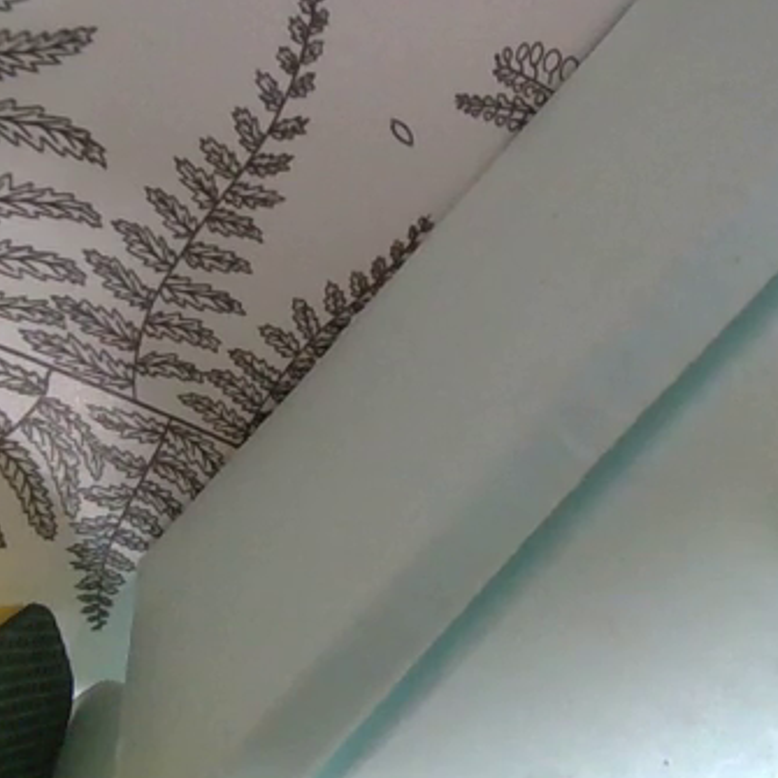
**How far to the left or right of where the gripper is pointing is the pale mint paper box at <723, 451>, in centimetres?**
1.8 cm to the right.

